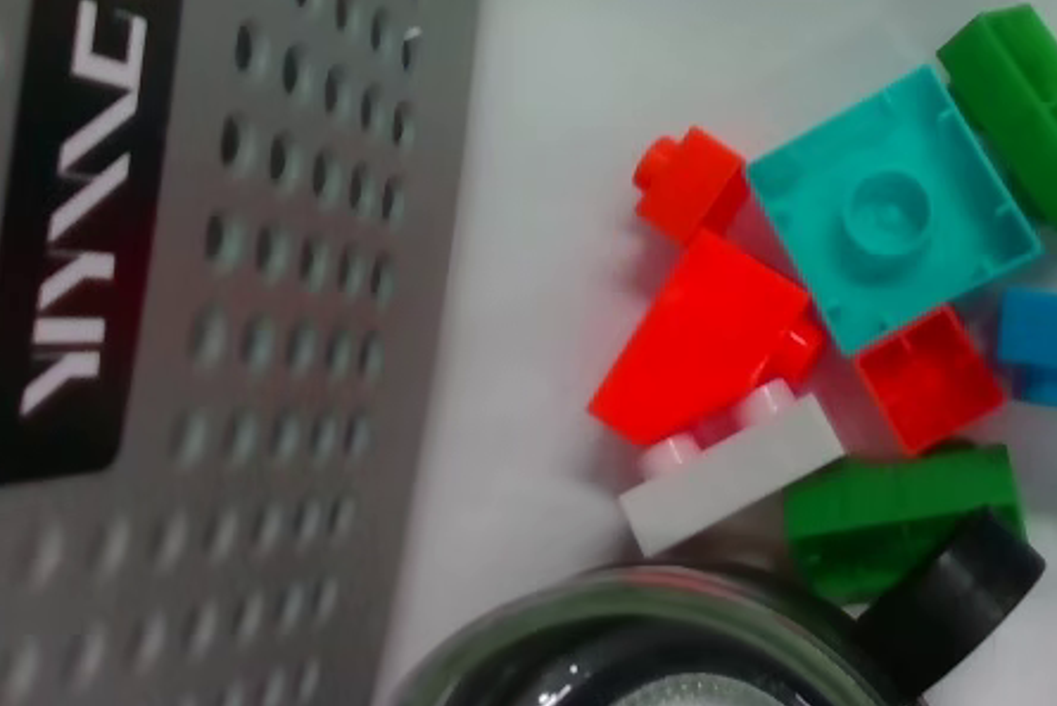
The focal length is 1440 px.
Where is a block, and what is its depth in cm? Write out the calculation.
Position in the image: (927, 260)
Opposite edges: (795, 268), (989, 157)
Size in pixels = sqrt((989 - 795)^2 + (268 - 157)^2) = 224 px
True size ≈ 3.1 cm
Depth = focal length * true size / size in pixels = 1440 * 3.1 / 224 = 19.9 cm
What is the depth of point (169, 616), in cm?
14.9
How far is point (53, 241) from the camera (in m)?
0.12
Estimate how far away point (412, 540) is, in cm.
22.1
